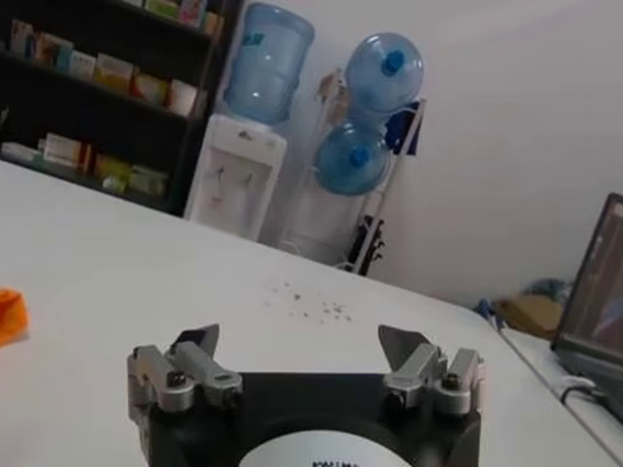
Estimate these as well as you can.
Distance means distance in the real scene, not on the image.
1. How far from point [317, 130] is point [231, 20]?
0.59 m
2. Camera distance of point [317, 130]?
1.58 m
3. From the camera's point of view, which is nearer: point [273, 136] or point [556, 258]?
Point [273, 136]
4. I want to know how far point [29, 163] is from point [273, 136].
0.99 m
